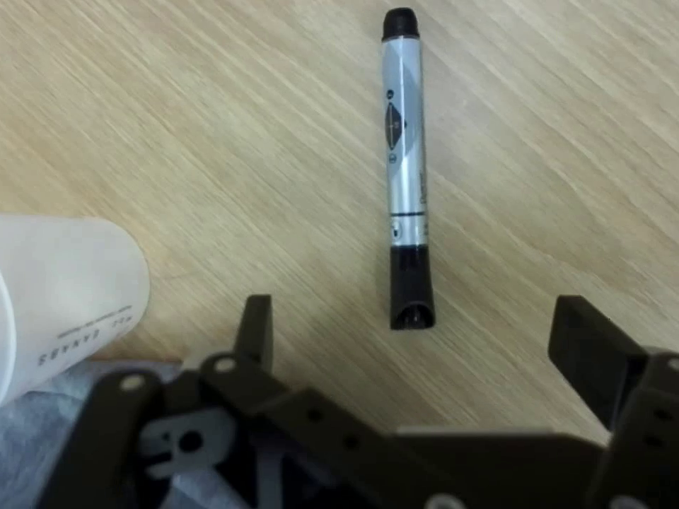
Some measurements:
Now determine: the spot at pixel [175, 413] or the spot at pixel [160, 131], which is farther from the camera?
Answer: the spot at pixel [160, 131]
Now determine: the spot at pixel [104, 231] or the spot at pixel [262, 382], which is farther from the camera?
Answer: the spot at pixel [104, 231]
What's the camera depth reading for the spot at pixel [202, 160]?
Answer: 249 mm
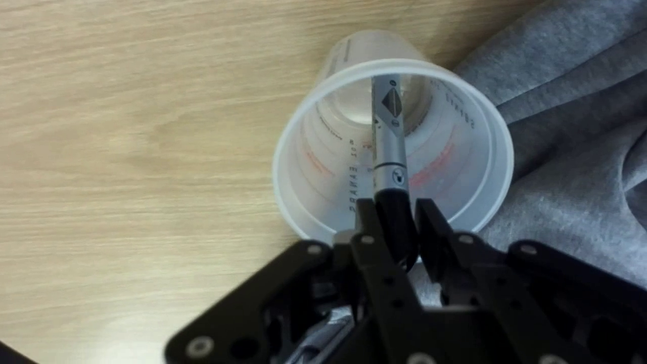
Now determine: the marker located at [389, 144] or the spot at pixel [235, 91], which is farther from the camera?
Answer: the spot at pixel [235, 91]
Now determine: the spot at pixel [79, 292] or the spot at pixel [178, 64], which is farther from the camera?
Answer: the spot at pixel [79, 292]
What's the camera depth reading for the spot at pixel [265, 210]?
Answer: 295 mm
